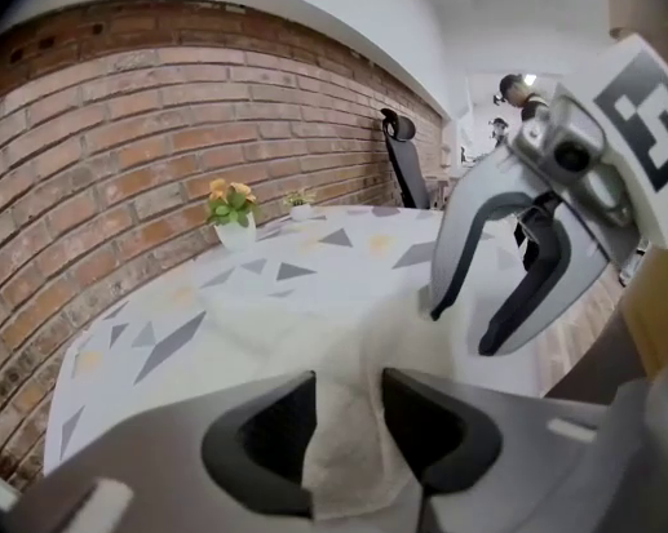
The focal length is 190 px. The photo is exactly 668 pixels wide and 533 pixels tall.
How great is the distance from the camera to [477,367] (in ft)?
0.347

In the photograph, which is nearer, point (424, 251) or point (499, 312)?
point (499, 312)

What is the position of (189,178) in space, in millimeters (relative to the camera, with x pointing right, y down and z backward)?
(-336, -206, -380)

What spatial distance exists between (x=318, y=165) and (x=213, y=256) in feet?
1.585

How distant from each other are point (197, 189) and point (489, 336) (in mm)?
566

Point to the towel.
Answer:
(346, 460)

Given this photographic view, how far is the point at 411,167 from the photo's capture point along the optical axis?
918 mm

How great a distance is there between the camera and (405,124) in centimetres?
83.9

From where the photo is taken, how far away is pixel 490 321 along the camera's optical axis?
0.309 ft

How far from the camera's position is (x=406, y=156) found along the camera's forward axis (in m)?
0.890

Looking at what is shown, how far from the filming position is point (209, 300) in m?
0.247

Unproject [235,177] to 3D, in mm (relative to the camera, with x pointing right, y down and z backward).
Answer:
(-259, -235, -466)

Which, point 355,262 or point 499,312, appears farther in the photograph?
point 355,262

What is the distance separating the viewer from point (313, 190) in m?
0.682

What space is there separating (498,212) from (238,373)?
21.6 cm

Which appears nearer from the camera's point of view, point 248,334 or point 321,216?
point 248,334

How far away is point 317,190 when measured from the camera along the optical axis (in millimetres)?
696

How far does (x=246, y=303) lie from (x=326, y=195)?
2.004 feet
